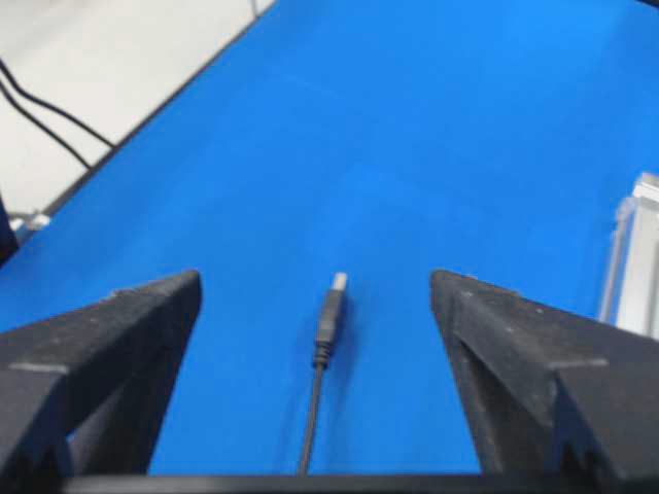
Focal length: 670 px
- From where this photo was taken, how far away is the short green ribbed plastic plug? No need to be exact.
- no short green ribbed plastic plug in view
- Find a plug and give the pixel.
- (332,307)
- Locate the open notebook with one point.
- open notebook not found
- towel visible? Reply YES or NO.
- NO
